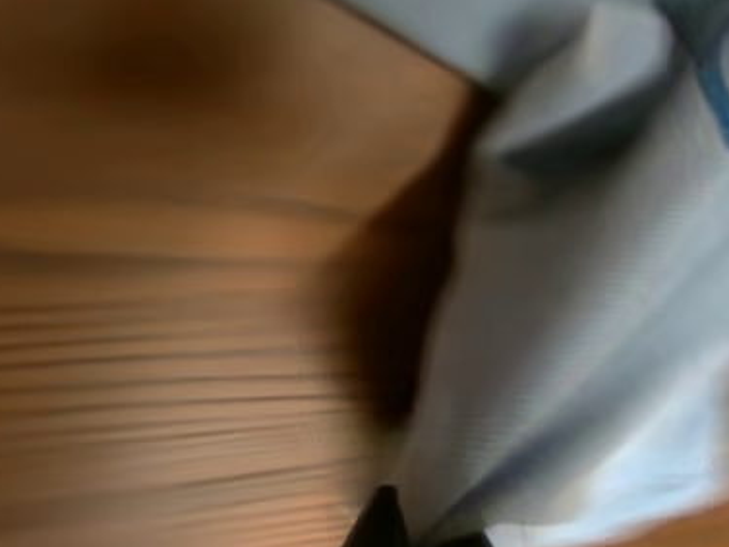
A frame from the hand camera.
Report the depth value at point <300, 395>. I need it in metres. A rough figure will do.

roughly 0.16 metres

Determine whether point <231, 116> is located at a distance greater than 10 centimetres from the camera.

yes

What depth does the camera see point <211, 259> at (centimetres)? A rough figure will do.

roughly 15 centimetres

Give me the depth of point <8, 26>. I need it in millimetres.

roughly 125 millimetres

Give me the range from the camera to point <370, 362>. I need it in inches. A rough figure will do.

roughly 6 inches

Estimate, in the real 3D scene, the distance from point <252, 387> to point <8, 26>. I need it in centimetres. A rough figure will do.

roughly 9 centimetres

